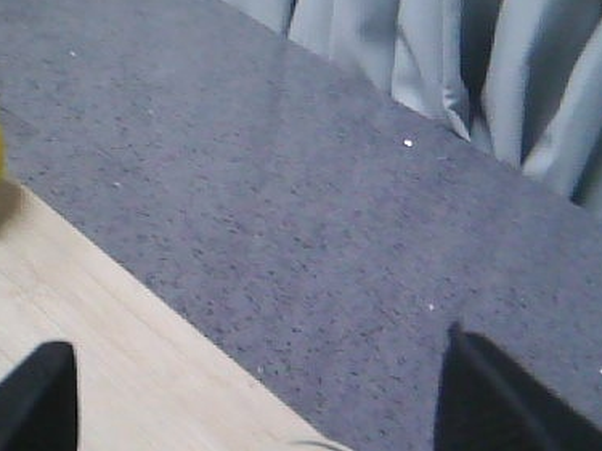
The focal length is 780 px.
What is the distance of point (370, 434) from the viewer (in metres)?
0.37

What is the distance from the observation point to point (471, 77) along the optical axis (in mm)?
609

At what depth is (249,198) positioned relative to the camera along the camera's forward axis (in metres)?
0.50

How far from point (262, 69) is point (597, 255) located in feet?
0.97

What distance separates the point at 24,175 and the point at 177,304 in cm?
13.7

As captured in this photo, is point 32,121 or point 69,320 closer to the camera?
point 69,320

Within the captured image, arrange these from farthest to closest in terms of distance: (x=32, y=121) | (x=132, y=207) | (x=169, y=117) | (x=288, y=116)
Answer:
1. (x=288, y=116)
2. (x=169, y=117)
3. (x=32, y=121)
4. (x=132, y=207)

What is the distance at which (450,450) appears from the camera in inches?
4.47

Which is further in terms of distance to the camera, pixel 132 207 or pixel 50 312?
pixel 132 207

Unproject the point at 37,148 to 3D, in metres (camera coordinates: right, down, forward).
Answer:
(-0.168, -0.049, 0.494)

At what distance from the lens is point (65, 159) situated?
1.611ft

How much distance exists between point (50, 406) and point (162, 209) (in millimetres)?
382

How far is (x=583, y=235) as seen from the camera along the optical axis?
1.800 ft

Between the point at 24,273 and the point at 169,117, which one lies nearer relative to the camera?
the point at 24,273

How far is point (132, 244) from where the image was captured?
440mm

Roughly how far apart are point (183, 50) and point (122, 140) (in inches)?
6.14

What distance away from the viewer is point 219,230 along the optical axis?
0.47 metres

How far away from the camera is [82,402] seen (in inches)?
4.25

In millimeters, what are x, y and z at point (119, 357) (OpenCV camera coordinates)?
(-81, 58, 351)

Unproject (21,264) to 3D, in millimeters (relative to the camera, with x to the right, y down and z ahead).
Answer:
(-137, 19, 383)

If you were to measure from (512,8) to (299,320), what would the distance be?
27.9 centimetres

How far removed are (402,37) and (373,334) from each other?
0.31 m

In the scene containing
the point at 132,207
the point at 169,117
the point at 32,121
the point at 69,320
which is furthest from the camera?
the point at 169,117
